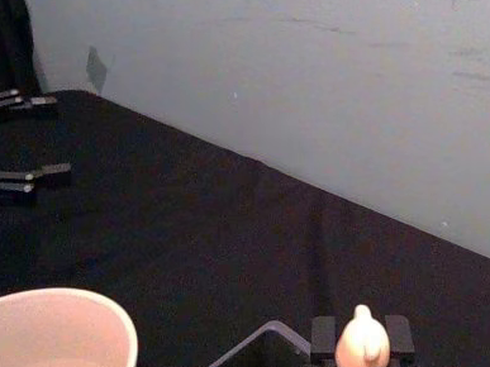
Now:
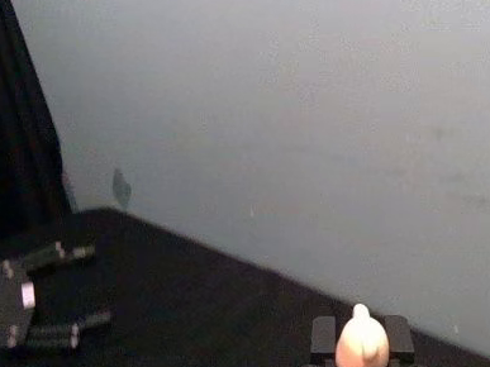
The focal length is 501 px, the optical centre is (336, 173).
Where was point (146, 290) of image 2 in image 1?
[115, 165]
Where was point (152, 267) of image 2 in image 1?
[123, 145]
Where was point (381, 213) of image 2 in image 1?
[380, 94]
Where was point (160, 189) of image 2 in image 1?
[138, 68]
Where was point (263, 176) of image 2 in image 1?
[253, 52]
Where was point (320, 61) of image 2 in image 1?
out of view
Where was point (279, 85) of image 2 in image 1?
out of view
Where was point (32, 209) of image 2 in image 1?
out of view
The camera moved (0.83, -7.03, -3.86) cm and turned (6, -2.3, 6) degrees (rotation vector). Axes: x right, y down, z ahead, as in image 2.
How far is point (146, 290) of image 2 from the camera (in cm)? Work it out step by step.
Match in image 1: (115, 165)
Lens distortion: small
Without the rotation = (115, 165) rotated by (-6, 2.3, -6) degrees = (140, 239)
Disparity in y = 239 - 290 = -51 px
Pixels from centre = 239 - 173 = 66 px
Depth = (focal length * move down - pixels from centre * move ahead) / disparity = (501 * (-7.03) - 66 * (-3.86)) / (-51) = (-3522.03 - (-254.76)) / (-51) = -3267.27 / (-51) = 64.1 cm
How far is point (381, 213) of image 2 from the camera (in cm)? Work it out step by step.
Match in image 1: (380, 94)
Lens distortion: small
Without the rotation = (380, 94) rotated by (-6, 2.3, -6) degrees = (394, 142)
Disparity in y = 142 - 213 = -71 px
Pixels from centre = 142 - 173 = -31 px
Depth = (focal length * move down - pixels from centre * move ahead) / disparity = (501 * (-7.03) - (-31) * (-3.86)) / (-71) = (-3522.03 - 119.66) / (-71) = -3641.69 / (-71) = 51.3 cm
